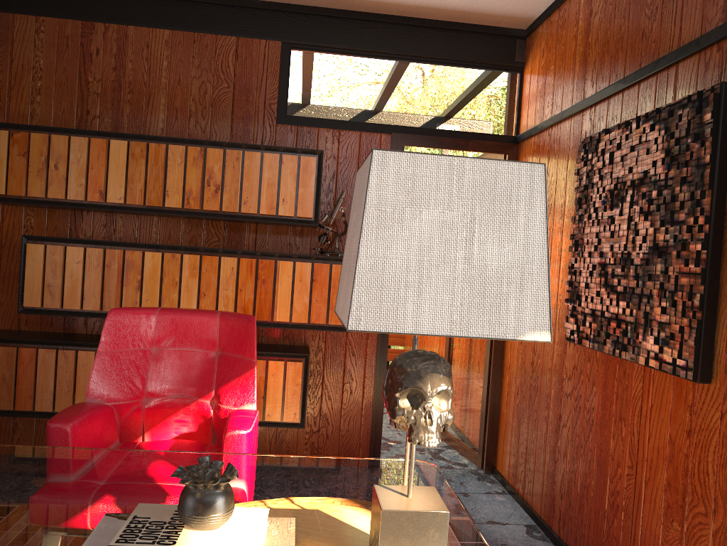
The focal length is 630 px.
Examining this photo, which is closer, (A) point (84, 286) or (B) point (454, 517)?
(B) point (454, 517)

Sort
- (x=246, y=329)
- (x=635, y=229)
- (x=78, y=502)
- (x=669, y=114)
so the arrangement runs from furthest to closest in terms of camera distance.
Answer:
(x=246, y=329) → (x=635, y=229) → (x=669, y=114) → (x=78, y=502)

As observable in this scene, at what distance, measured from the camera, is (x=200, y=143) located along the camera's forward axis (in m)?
3.19

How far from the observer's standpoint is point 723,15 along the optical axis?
74.8 inches

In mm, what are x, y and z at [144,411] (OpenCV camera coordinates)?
(-821, 520, 2359)

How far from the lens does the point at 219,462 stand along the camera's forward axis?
1172mm

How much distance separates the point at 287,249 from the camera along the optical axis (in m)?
3.54

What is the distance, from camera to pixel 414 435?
1.04m

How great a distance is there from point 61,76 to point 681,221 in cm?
311

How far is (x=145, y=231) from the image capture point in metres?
3.45

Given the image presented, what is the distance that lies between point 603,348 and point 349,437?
5.62 feet

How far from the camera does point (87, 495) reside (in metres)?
1.40

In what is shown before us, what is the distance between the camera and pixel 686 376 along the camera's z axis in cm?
185

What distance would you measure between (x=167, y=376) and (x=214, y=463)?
1341mm

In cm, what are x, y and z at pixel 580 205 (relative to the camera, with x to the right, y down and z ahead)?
(92, -29, 266)

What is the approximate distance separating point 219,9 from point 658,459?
3.04 m

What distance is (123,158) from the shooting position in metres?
3.13

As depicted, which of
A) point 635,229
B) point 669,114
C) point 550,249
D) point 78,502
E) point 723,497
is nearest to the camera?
point 78,502

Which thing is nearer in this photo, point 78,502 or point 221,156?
point 78,502

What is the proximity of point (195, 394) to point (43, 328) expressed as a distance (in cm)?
148

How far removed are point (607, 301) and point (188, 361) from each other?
5.31ft

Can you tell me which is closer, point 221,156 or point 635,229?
point 635,229

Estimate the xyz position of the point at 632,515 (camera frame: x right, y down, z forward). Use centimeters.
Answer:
(94, 85, 221)
